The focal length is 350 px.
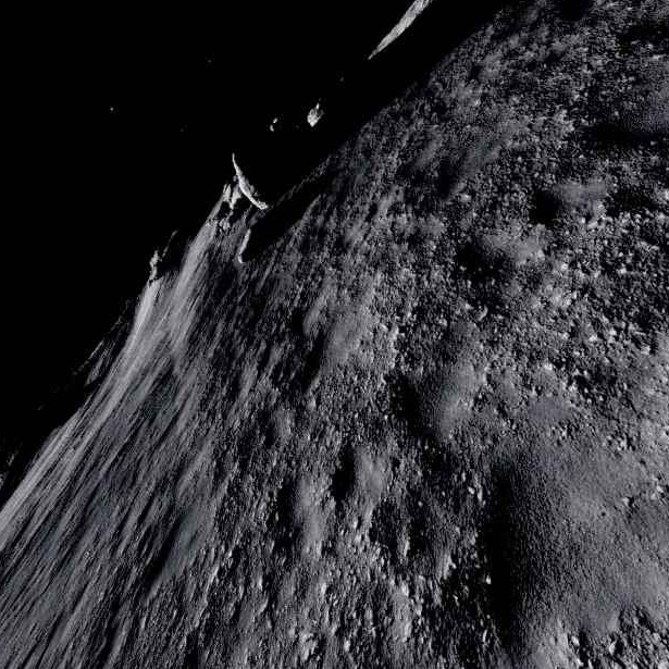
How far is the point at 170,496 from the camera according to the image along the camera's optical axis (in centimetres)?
717

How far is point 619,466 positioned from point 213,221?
80.0 ft

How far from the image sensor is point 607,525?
7.42ft

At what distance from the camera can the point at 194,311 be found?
15.0 metres

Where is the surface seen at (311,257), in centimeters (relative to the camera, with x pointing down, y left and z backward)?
(-205, 61, -920)

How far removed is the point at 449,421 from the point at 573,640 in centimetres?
177

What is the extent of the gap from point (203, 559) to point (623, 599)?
199 inches

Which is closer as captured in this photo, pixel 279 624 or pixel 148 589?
pixel 279 624

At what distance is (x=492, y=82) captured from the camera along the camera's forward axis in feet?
23.7

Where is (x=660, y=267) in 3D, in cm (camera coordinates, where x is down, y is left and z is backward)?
(-58, -279, -296)

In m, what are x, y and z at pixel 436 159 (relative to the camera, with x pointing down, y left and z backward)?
(-3.57, -2.08, -7.04)

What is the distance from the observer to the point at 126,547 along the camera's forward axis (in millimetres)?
7201

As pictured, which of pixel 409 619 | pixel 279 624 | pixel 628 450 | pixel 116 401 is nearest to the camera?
pixel 628 450

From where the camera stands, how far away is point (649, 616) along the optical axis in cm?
193

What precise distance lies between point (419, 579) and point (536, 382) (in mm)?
1971

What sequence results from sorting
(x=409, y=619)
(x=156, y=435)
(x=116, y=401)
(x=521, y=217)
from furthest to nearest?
1. (x=116, y=401)
2. (x=156, y=435)
3. (x=521, y=217)
4. (x=409, y=619)

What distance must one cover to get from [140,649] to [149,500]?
127 inches

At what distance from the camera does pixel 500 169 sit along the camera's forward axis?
5.39 m

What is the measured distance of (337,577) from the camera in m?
3.45

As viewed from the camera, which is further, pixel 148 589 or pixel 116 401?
pixel 116 401

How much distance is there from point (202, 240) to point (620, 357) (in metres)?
23.4

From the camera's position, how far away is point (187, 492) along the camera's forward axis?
22.1 feet
